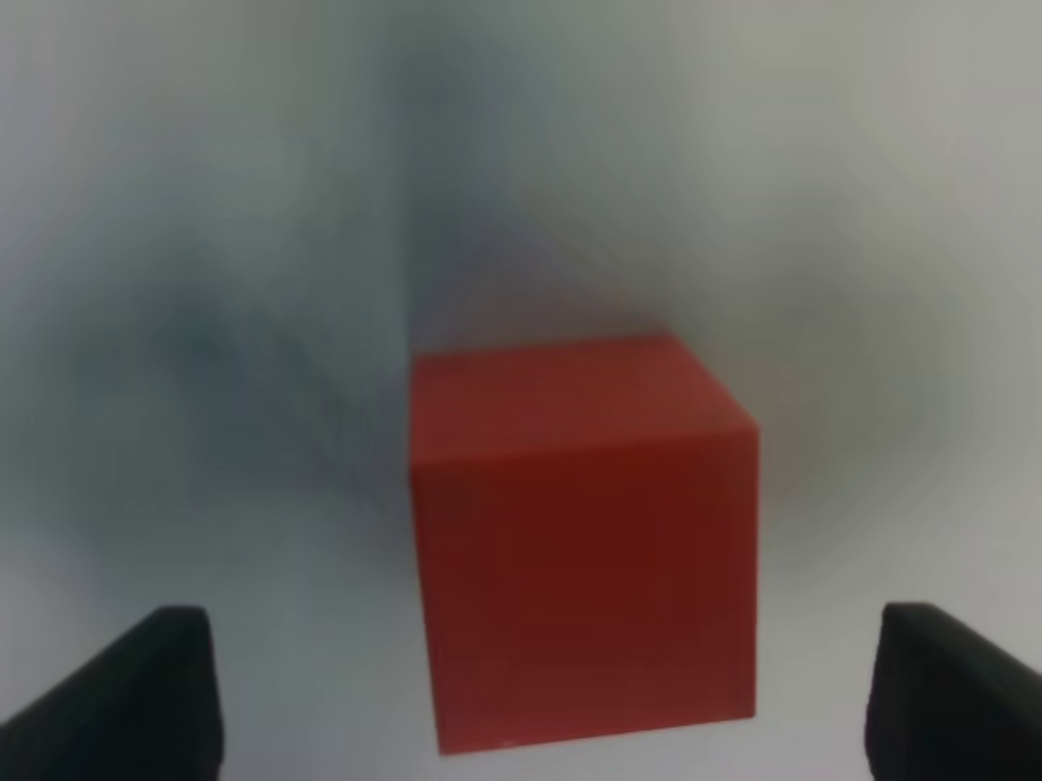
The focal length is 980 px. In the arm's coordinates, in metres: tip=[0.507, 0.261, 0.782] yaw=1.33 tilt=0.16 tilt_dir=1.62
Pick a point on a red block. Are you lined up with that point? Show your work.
Red block: pixel (585, 537)
Where the gripper would land: (557, 637)
Offset right in the picture: about 0.003 m
Offset up in the picture: about 0.016 m
Picture right, in the arm's axes = (cos(yaw), sin(yaw)) = (cos(1.33), sin(1.33)) = (0.238, 0.971)
Picture up, in the arm's axes = (-sin(yaw), cos(yaw)) = (-0.971, 0.238)
Move = offset right * picture right + offset up * picture up = 0.003 * (0.238, 0.971) + 0.016 * (-0.971, 0.238) = (-0.015, 0.007) m
New position = tip + move = (0.507, 0.261) + (-0.015, 0.007) = (0.492, 0.268) m
Length of the move = sqrt((-0.015)^2 + 0.007^2) = 0.017 m
Lined up (within 0.02 m)? 0.017 < 0.02, so yes
